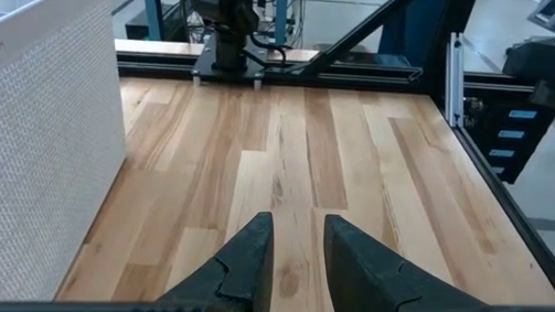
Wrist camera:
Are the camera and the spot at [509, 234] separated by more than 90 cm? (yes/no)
No
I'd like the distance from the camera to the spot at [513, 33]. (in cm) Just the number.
369.5
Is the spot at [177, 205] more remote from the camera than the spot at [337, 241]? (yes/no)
Yes
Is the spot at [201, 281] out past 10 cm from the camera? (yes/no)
No
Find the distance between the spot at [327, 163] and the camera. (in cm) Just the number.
48.3
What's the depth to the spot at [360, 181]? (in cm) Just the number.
45.5
